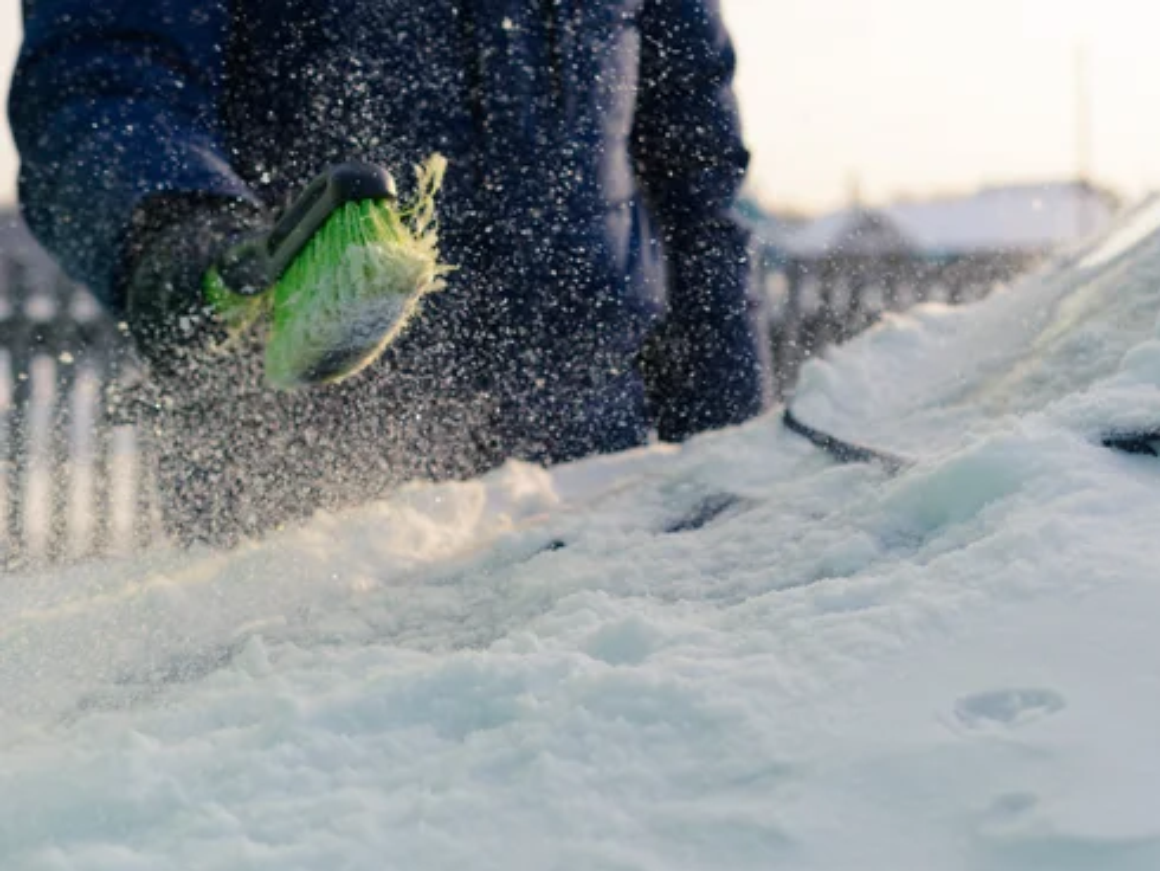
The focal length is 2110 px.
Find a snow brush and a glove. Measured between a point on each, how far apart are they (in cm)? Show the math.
Snow brush: pixel (332, 273), depth ≈ 126.1 cm
Glove: pixel (178, 273), depth ≈ 138.5 cm
Difference in the image plane ≈ 12.4 cm
Depth difference = 138.5 - 126.1 = 12.4 cm
Distance = √(difference in the image plane² + depth difference²) = √(12.4² + 12.4²) = 17.5 cm
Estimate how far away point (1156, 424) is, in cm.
115.6
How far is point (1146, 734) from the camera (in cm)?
91.8
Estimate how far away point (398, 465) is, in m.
1.704
